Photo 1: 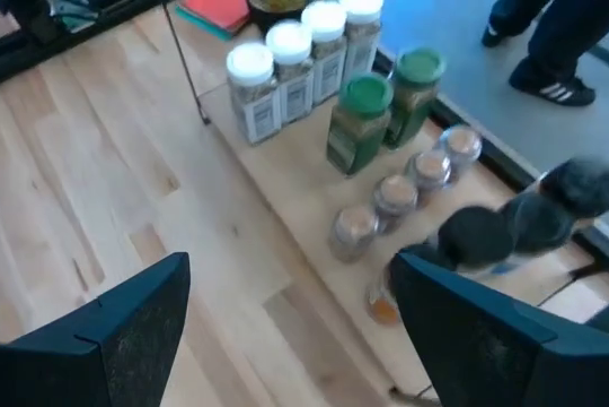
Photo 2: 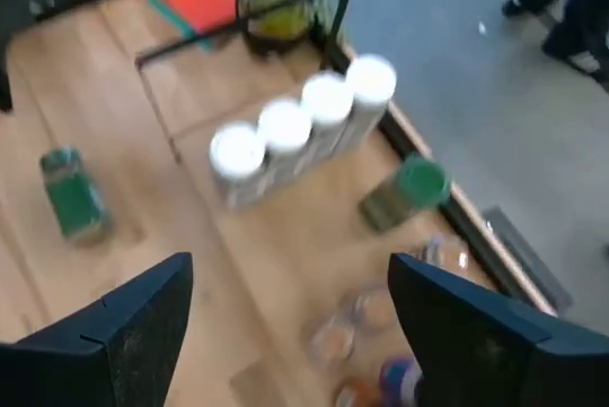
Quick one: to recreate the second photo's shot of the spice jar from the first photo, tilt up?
yes
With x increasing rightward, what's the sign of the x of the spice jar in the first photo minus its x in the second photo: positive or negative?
positive
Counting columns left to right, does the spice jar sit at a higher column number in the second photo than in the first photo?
no
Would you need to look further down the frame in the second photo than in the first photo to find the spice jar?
yes
